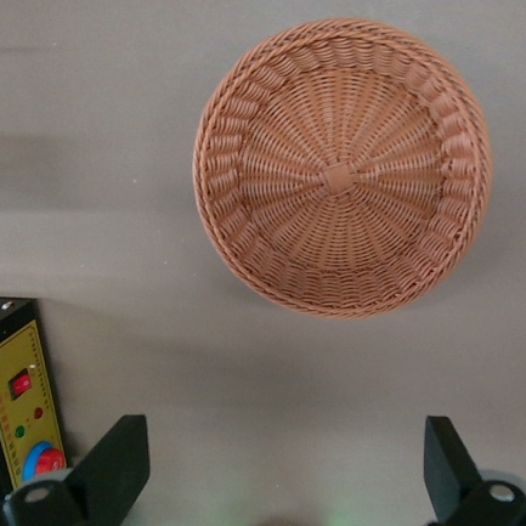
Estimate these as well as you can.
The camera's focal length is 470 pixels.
**Question:** how far should the hand go to the side and up or down to be in front of the basket located at (341, 168)
Tell me briefly.
**Answer:** Just 32 mm to the right and 105 mm up.

**Question:** Suppose you drive the end effector forward by 190 mm. Would you still come up short of the basket located at (341, 168)? True or false?
**Answer:** True

